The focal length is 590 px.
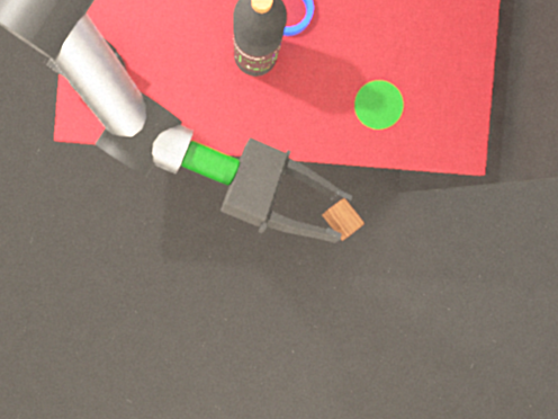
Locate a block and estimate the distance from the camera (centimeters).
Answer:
(343,219), 86.9 centimeters

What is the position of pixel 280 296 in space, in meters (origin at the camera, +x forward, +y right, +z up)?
(2.008, 0.004, -0.297)

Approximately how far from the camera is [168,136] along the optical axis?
0.799m

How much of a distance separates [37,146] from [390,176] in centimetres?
120.4

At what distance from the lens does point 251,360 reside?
6.566 feet

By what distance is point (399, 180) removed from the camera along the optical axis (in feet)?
6.651

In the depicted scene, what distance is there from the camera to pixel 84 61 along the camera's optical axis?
0.681 m

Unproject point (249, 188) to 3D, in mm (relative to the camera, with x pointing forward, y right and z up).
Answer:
(828, -42, 29)

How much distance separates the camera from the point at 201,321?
6.526ft

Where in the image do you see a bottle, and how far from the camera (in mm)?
(258, 30), 924 mm

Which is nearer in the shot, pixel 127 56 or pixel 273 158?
pixel 273 158

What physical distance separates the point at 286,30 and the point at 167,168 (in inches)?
18.79

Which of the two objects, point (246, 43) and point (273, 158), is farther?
point (246, 43)

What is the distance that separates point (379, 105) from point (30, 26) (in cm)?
74.5

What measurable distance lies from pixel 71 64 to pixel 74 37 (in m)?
0.035

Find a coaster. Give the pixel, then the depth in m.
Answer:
(378, 105), 1.194 m

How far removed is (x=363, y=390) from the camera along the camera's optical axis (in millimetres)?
2029

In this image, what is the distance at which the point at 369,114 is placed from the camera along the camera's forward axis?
1193 mm

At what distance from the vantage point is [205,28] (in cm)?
117.3
